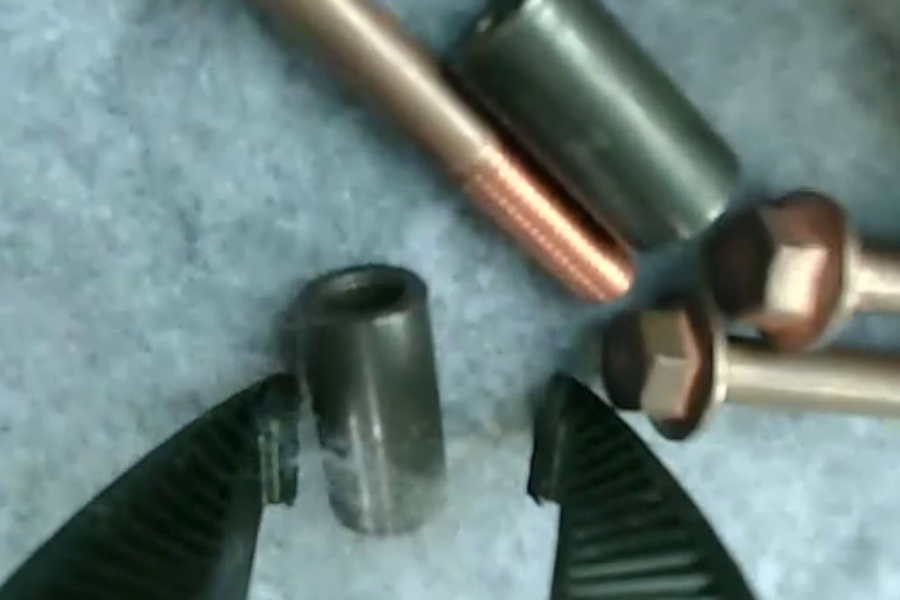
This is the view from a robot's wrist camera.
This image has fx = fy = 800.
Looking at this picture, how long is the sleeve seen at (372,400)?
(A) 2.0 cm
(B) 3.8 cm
(B)
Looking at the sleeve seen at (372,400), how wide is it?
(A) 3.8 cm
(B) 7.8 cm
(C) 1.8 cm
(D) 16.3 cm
(C)
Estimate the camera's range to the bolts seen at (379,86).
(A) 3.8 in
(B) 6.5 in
(A)
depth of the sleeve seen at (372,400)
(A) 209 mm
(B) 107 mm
(B)
